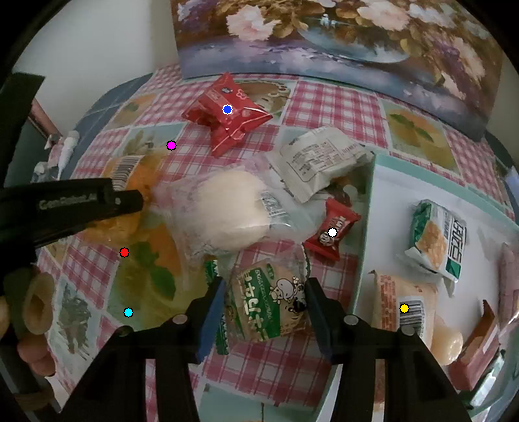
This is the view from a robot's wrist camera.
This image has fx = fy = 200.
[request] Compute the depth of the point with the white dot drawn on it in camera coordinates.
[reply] I'd say 5.2 inches.
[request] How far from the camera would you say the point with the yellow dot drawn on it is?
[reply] The camera is 3.5 inches from the point with the yellow dot drawn on it.
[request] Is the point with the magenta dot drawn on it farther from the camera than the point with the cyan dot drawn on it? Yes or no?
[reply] Yes
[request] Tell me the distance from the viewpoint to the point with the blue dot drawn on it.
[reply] It's about 6.3 inches away.
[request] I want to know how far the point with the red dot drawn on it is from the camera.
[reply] 6.4 inches, roughly.
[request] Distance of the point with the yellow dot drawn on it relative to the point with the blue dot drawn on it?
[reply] That's roughly 8.2 inches.
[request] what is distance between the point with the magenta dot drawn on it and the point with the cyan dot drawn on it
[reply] They're about 7.5 inches apart.
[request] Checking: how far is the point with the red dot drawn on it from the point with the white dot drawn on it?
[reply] 7.5 inches or so.
